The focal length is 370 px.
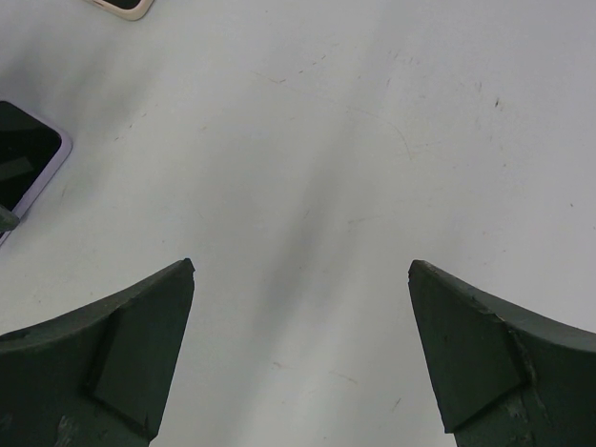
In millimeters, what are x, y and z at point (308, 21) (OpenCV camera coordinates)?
(10, -191, 351)

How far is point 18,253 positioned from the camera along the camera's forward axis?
31.0cm

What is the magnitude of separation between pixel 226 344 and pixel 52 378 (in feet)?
0.816

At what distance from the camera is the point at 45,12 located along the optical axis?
343 mm

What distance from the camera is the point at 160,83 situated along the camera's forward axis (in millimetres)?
337

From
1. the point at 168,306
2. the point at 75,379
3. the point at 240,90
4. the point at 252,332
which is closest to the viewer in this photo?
the point at 75,379

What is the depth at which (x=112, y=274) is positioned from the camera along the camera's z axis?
0.310m

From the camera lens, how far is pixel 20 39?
0.338 meters

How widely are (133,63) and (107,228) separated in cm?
15.2

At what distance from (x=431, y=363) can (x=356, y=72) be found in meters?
0.290

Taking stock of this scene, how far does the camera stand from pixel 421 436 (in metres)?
0.300

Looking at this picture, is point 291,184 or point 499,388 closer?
point 499,388

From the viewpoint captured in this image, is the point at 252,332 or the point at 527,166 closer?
the point at 252,332

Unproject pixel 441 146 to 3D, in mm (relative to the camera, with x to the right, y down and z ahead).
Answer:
(132, -71, 338)

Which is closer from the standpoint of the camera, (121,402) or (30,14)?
(121,402)

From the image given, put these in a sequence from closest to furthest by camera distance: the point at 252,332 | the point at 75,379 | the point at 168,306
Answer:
the point at 75,379 < the point at 168,306 < the point at 252,332

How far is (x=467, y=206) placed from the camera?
33.1 centimetres

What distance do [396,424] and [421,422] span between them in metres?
0.021

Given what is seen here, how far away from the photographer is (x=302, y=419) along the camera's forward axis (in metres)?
0.299

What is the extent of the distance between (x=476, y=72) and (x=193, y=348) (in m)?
0.357

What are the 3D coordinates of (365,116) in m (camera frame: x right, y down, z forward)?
(0.062, -0.097, 0.339)

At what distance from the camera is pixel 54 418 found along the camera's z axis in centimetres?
6.9

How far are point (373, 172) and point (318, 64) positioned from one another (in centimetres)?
11.3
